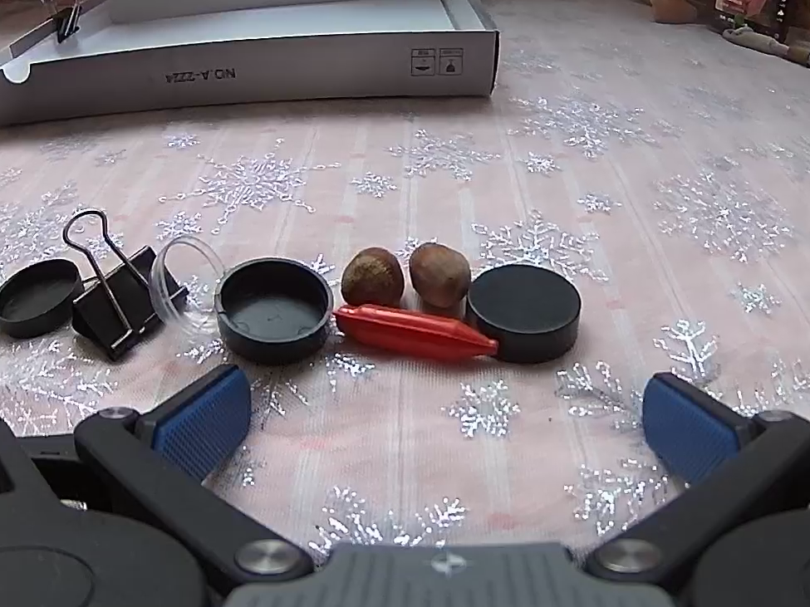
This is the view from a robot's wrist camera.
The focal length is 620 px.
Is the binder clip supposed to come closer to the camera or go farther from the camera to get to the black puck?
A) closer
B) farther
A)
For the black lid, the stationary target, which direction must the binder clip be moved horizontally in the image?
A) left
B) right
B)
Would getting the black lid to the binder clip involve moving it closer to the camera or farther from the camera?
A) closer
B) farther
B)
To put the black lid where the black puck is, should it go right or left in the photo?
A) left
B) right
B)
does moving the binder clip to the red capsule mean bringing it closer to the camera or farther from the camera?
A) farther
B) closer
B)
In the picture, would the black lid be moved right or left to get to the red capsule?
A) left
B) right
B)
